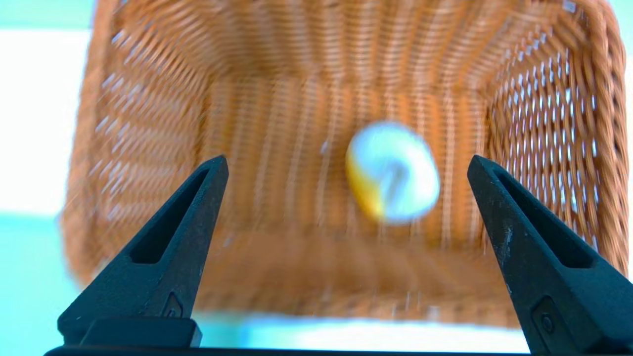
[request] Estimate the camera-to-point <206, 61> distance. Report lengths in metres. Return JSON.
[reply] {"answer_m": 0.255}
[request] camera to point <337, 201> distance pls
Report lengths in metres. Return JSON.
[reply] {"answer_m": 0.254}
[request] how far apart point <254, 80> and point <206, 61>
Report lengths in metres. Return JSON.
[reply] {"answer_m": 0.040}
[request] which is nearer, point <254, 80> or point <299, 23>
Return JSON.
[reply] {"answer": "point <299, 23>"}
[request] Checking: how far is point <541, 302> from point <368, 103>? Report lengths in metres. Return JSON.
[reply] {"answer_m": 0.211}
